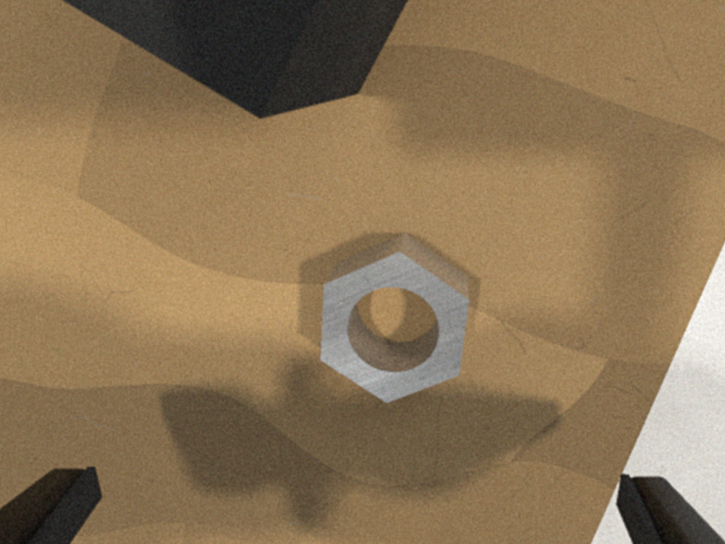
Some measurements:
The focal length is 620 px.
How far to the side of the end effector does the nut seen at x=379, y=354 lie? 0.3 centimeters to the right
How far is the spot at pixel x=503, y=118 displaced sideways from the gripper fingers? 2.5 centimeters to the right
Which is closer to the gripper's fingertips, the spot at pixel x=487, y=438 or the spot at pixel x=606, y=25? the spot at pixel x=487, y=438
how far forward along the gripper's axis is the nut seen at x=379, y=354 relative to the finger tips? about 2.1 centimeters
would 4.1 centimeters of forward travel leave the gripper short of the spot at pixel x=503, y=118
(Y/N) N
